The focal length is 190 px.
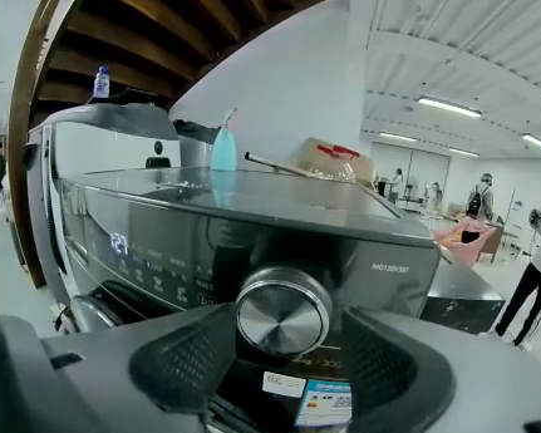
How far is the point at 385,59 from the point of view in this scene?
1.910 metres

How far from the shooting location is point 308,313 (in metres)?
0.108

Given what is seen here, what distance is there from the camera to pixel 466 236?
1.801 meters

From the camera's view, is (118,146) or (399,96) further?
(399,96)

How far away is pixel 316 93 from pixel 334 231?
170.9cm

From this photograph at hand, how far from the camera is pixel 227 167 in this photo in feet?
1.895

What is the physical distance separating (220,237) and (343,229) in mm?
83

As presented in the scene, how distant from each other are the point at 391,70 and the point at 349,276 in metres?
3.544

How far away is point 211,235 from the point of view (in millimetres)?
134

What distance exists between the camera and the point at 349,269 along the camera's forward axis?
11.4cm

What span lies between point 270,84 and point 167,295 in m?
1.745

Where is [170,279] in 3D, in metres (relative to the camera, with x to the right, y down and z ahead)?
(-0.088, 0.054, 0.153)

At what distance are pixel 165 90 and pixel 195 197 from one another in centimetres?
201.8

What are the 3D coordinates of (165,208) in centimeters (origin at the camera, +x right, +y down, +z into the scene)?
(-8.4, -0.6, 14.3)

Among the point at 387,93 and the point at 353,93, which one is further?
the point at 387,93

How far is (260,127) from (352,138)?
0.920m

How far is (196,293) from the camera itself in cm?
14.7

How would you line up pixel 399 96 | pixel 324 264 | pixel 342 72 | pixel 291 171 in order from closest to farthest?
pixel 324 264
pixel 291 171
pixel 342 72
pixel 399 96

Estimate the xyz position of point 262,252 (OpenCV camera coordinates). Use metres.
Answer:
(-0.005, 0.024, 0.126)

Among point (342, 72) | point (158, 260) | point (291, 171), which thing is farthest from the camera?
point (342, 72)

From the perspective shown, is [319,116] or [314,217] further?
[319,116]

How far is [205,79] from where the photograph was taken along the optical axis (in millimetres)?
1500

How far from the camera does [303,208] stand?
0.458ft
